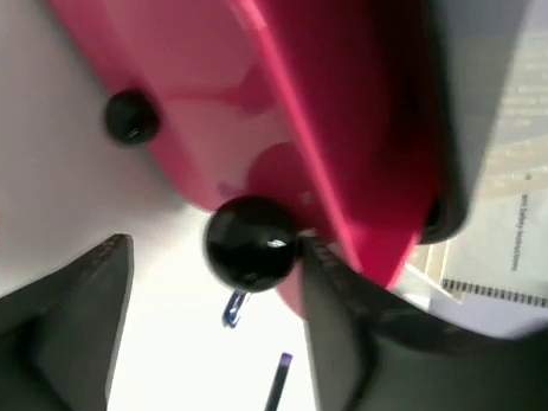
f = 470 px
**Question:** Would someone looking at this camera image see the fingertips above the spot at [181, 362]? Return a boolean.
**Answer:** true

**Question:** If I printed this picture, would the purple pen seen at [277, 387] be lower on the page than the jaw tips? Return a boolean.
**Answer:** true

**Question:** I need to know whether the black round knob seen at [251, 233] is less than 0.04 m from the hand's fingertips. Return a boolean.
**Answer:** true

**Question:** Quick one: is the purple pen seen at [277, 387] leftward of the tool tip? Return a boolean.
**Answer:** false

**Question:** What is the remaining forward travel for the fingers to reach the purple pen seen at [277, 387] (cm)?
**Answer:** 6.0

